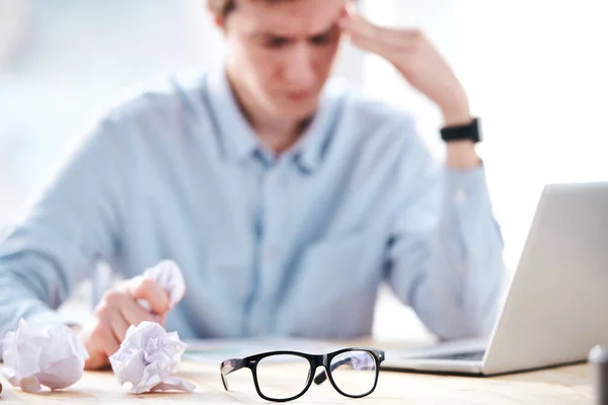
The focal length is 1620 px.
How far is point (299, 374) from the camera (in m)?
1.65
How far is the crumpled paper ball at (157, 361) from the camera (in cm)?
167.7
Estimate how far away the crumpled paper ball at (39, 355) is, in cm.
169.4
